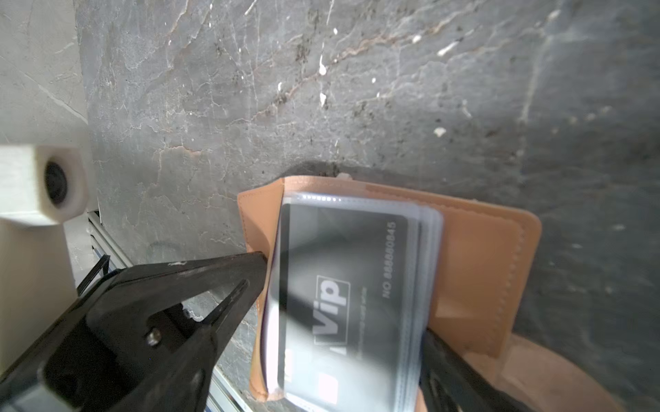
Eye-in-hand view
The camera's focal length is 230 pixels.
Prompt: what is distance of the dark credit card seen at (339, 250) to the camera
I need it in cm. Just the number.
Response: 9.3

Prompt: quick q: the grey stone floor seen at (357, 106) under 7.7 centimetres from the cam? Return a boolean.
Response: False

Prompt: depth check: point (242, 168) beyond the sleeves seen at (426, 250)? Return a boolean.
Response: True

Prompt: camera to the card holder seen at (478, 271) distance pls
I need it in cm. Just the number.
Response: 7.8

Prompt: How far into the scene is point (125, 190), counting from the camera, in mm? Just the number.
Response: 309

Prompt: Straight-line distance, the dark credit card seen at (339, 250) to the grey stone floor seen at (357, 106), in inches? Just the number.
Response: 2.3

